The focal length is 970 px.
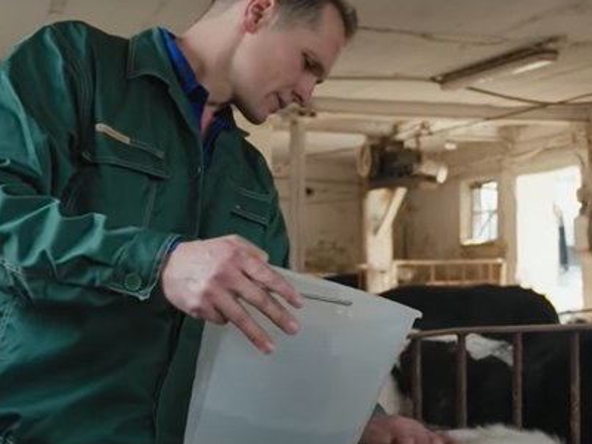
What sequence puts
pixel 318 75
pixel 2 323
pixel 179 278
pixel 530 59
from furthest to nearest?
pixel 530 59 > pixel 318 75 > pixel 2 323 > pixel 179 278

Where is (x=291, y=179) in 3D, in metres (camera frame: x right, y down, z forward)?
(-0.04, -0.38, 8.54)

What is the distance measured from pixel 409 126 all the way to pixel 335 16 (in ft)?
28.8

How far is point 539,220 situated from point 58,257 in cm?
1029

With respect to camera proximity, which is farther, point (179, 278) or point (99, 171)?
point (99, 171)

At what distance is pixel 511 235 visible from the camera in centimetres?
1089

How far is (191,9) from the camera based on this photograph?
17.5 ft

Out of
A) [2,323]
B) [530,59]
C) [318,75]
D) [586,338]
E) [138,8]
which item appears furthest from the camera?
[530,59]

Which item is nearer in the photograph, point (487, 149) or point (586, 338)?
point (586, 338)

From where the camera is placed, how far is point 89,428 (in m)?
1.44

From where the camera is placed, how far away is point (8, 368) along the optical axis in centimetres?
138

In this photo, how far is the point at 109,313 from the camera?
4.63 ft

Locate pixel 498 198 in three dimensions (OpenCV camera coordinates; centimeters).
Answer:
(237, -28, 1125)

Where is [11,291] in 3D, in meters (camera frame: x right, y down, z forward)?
(-0.35, 0.09, 1.24)

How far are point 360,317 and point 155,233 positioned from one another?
0.29m

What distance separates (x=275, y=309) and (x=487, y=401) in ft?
9.87

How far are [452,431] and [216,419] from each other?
1.18 meters

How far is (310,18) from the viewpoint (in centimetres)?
156

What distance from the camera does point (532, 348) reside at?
3852 mm

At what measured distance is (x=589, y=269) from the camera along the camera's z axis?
9249mm

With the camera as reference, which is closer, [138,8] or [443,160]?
[138,8]

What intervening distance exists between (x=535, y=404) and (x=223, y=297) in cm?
266

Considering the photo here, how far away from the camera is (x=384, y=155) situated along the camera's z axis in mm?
10687
